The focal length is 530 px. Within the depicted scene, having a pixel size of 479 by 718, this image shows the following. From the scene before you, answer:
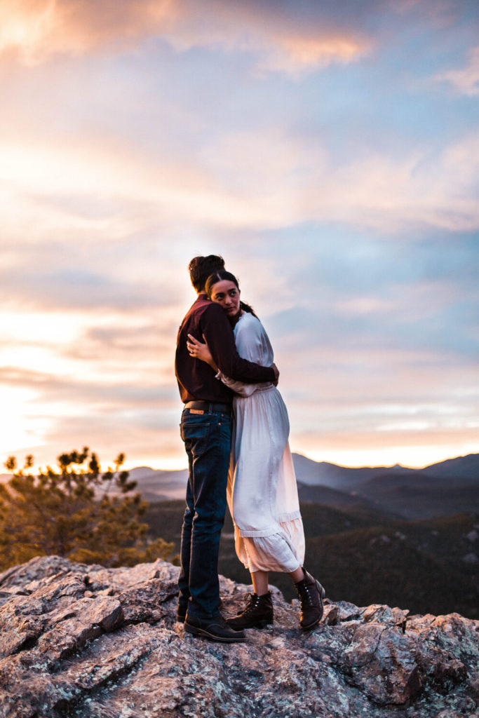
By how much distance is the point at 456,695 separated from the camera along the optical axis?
3.80 m

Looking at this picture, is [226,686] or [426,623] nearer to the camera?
[226,686]

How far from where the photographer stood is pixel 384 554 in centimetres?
3956

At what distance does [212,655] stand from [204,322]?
2406 mm

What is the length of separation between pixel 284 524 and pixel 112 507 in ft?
36.1

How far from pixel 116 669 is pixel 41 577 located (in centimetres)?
388

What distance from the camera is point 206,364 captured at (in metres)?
4.18

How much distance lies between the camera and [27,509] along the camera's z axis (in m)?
14.0

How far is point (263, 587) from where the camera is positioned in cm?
443

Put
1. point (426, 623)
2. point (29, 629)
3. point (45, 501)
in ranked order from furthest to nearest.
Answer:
point (45, 501), point (426, 623), point (29, 629)

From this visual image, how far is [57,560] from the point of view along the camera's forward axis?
7348mm

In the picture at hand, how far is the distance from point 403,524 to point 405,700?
52.3m

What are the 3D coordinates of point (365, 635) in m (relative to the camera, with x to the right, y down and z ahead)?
(0.99, 2.18, 4.19)

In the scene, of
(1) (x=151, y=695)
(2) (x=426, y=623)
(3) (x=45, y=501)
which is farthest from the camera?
(3) (x=45, y=501)

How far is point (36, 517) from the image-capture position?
45.9 feet

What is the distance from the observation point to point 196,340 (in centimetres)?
412

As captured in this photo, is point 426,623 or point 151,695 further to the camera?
point 426,623

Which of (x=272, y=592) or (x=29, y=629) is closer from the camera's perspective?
(x=29, y=629)

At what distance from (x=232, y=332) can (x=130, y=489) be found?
11043mm

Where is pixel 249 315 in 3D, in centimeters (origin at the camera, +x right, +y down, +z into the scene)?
(8, -36, 432)

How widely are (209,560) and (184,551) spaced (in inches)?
18.7

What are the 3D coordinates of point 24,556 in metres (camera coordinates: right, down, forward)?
(-5.42, 4.99, 13.45)

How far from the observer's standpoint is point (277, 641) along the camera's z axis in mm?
4176
